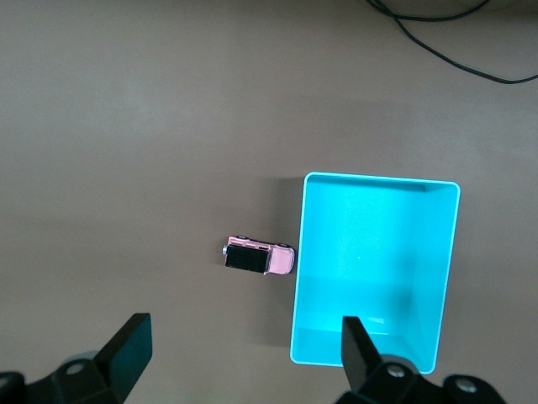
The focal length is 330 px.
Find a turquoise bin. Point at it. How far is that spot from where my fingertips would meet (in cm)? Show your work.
Where the fingertips would meet: at (249, 321), depth ≈ 16.4 cm
Turquoise bin: at (376, 240), depth ≈ 60.8 cm
Ahead = object depth − fingertip depth = 60.8 − 16.4 = 44.4 cm
Right of the fingertips ≈ 20.7 cm
Down from the fingertips ≈ 0.9 cm
Distance = √(ahead² + right² + down²) = √(44.4² + 20.7² + 0.9²) = 49.0 cm
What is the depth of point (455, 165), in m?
0.586
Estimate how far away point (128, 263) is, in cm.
63.5
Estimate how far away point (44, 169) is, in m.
0.618
